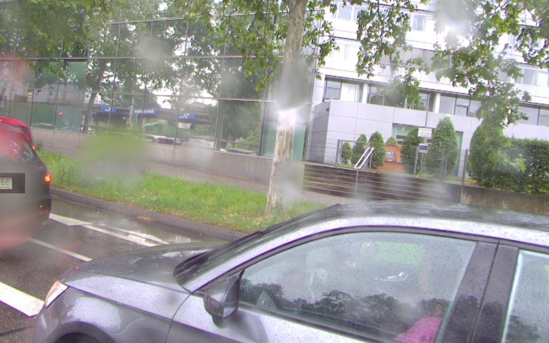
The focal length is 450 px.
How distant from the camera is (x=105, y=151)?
25.5m

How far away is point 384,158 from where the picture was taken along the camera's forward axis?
2924cm

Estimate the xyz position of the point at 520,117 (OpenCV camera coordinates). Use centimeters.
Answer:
(479, -102, 899)

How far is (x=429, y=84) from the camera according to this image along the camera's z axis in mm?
44844

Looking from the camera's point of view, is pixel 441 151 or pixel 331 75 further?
pixel 331 75

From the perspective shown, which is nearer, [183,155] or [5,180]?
[5,180]

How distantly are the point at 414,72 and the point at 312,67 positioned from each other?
2.92m

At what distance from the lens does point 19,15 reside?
15.9m

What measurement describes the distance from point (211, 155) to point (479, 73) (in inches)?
567

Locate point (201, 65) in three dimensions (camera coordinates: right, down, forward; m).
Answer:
(-4.62, -6.40, 27.93)

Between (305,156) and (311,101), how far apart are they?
2.28m

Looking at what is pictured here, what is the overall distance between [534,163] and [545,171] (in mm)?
399

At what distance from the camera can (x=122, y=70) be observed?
106ft

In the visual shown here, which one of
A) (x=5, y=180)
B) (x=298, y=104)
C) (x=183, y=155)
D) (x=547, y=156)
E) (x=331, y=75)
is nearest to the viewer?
(x=5, y=180)

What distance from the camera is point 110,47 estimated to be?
33.8 m

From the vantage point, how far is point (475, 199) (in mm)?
16313

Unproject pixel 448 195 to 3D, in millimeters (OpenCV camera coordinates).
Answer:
(6555, 860, 17381)

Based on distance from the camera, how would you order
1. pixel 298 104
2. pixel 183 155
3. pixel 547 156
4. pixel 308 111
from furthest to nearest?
pixel 183 155
pixel 308 111
pixel 547 156
pixel 298 104

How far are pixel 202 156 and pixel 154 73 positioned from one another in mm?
11662

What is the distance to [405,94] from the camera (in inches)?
483

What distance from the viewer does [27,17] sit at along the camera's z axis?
1619cm

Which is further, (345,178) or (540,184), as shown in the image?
(345,178)

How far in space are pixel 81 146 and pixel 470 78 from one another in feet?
77.0
